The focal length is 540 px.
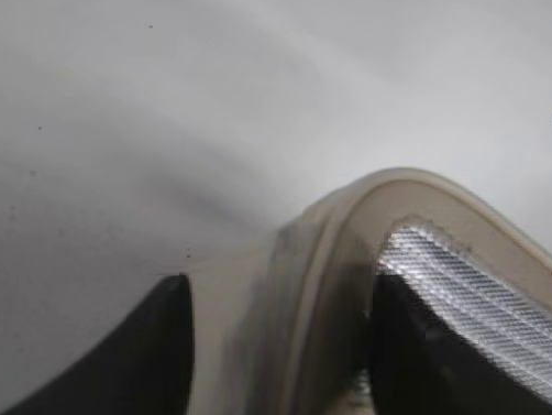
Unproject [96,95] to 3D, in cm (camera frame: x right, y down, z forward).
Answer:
(-8.5, -5.3, 25.3)

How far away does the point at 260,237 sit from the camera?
275 mm

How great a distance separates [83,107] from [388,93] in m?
0.18

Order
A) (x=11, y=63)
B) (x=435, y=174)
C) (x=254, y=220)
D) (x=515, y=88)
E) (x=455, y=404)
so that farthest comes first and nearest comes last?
1. (x=515, y=88)
2. (x=435, y=174)
3. (x=254, y=220)
4. (x=11, y=63)
5. (x=455, y=404)

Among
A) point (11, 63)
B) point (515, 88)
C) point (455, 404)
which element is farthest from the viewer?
point (515, 88)

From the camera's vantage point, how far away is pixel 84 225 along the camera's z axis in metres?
0.24

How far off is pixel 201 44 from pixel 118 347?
0.22 meters

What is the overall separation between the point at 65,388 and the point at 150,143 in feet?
0.64

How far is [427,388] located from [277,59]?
24.4cm

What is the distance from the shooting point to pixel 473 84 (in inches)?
14.17

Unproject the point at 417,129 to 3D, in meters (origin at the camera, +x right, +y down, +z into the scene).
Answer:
(0.087, -0.048, 0.332)

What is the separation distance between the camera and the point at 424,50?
348 millimetres

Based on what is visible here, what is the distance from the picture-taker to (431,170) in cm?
33.1

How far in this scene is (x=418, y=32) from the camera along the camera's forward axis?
1.145ft

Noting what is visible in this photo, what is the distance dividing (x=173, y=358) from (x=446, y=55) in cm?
31.4

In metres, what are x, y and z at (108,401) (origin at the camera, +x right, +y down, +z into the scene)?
(-0.022, 0.025, 0.074)

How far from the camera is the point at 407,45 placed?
1.123 ft

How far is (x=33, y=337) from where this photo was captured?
0.22 meters

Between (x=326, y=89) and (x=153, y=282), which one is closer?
(x=153, y=282)

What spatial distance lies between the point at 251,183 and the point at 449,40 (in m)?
0.18

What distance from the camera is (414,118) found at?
0.33 meters

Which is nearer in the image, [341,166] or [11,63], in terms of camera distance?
[11,63]

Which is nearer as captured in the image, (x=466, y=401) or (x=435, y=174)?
(x=466, y=401)
